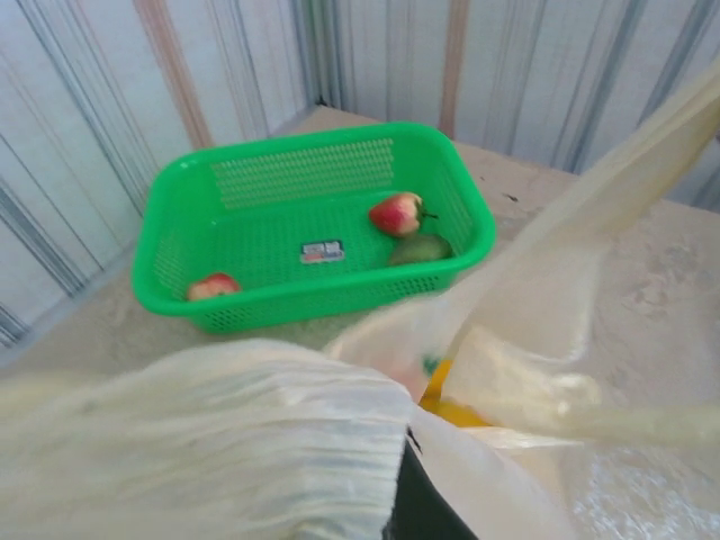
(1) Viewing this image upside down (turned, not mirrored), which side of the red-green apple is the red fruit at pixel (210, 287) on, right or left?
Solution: right
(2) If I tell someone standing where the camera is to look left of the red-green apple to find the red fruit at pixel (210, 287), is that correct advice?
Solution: yes
